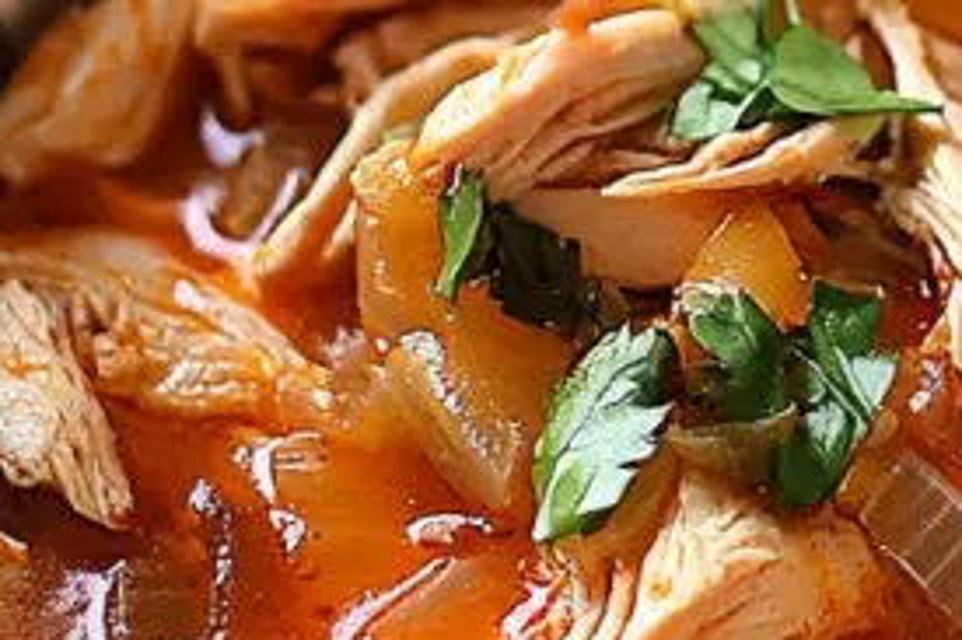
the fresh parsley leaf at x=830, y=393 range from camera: 45.1 cm
